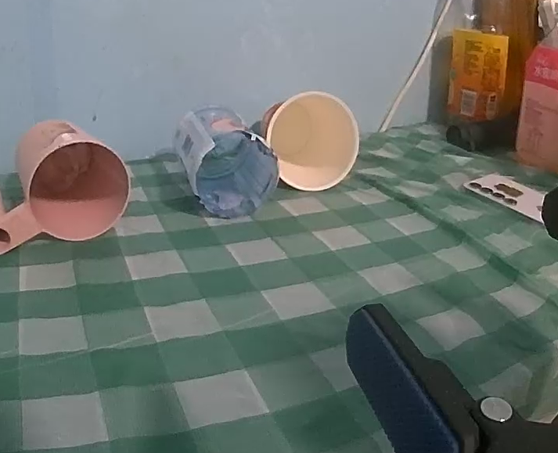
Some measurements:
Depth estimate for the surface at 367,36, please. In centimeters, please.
Roughly 56.8 centimeters from the viewpoint.
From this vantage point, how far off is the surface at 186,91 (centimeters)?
Close to 47.9 centimeters.
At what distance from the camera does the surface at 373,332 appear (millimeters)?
Around 107 millimeters.
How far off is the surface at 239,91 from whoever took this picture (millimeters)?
510 millimeters or so.
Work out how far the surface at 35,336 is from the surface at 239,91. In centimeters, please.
36.3 centimeters or so.
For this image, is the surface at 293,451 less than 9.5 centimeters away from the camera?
no
